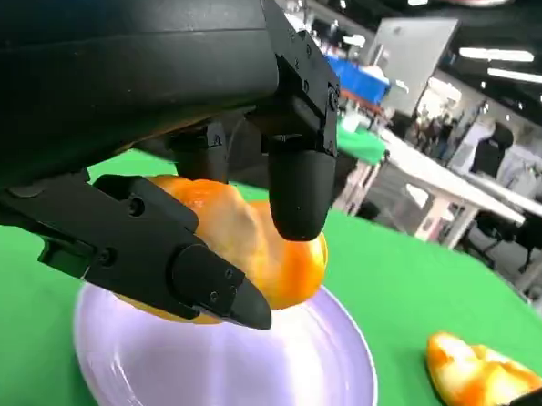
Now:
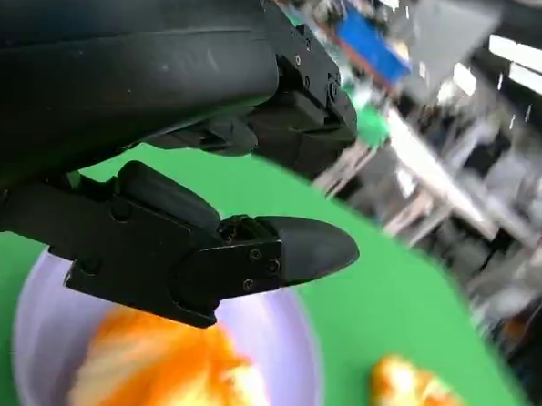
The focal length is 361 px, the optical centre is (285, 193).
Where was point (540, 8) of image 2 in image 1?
[496, 10]
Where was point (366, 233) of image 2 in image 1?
[388, 237]
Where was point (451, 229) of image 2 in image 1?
[481, 232]
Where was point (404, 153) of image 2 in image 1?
[407, 164]
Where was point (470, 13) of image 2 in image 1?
[429, 25]
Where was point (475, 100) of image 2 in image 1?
[465, 103]
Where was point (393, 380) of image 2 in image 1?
[446, 350]
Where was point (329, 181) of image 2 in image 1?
[342, 208]
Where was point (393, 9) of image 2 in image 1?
[361, 46]
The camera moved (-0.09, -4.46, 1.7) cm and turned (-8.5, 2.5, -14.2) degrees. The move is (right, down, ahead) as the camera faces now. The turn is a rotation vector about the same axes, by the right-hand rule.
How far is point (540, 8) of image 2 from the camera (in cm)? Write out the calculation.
In image 1: (496, 10)
Lens distortion: small
With the camera's turn undone = (496, 10) rotated by (8.5, -2.5, 14.2) degrees = (538, 5)
Disparity in y = 5 - 8 = -3 px, too small to triangulate
Depth by eye ~ 418.5 cm
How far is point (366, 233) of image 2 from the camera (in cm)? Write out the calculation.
In image 1: (388, 237)
Lens distortion: small
With the camera's turn undone = (388, 237) rotated by (8.5, -2.5, 14.2) degrees = (363, 205)
Disparity in y = 205 - 233 = -28 px
Pixels from centre = 205 - 193 = 12 px
Depth = (focal length * move down - pixels from centre * move ahead) / disparity = (361 * (-4.46) - 12 * 1.7) / (-28) = (-1610.06 - 20.4) / (-28) = -1630.46 / (-28) = 58.2 cm
